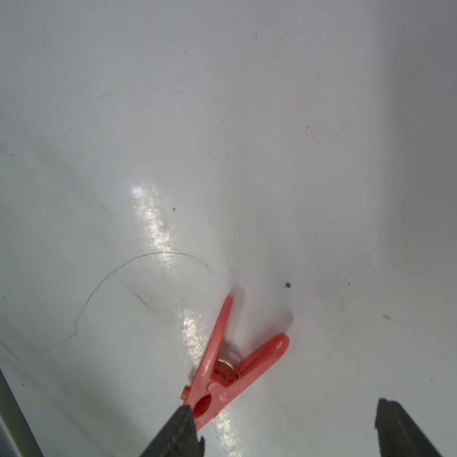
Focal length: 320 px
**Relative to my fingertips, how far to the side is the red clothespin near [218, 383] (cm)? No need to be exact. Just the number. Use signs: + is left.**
+2

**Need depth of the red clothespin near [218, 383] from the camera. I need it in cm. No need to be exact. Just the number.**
13

